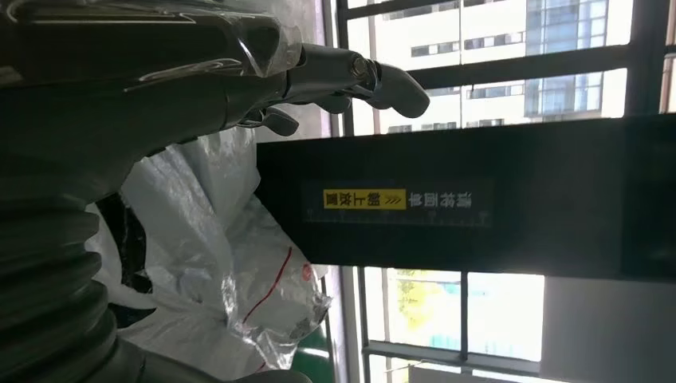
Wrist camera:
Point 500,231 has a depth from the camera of 336 millimeters.
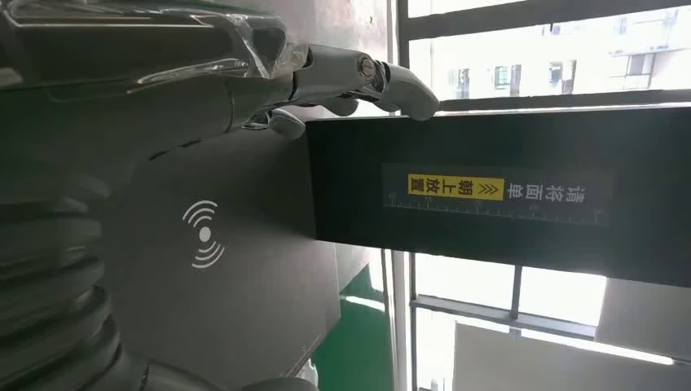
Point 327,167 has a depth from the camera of 392 millimeters.
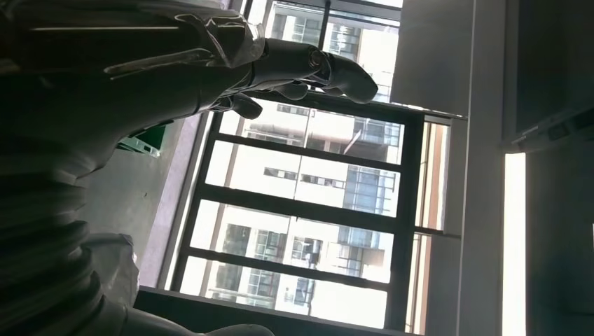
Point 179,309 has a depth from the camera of 396 millimeters.
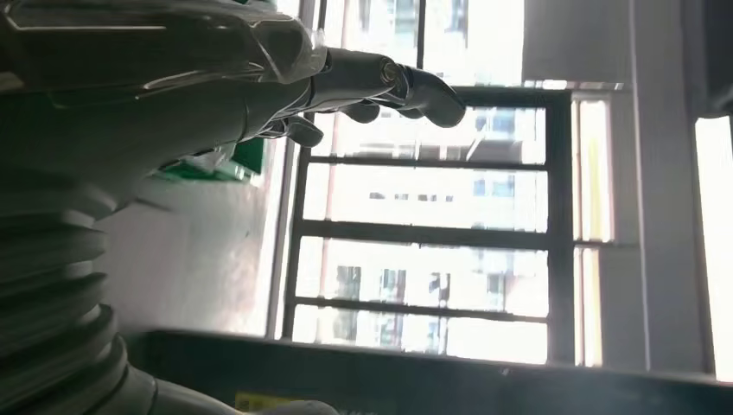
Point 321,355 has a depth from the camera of 416 millimeters.
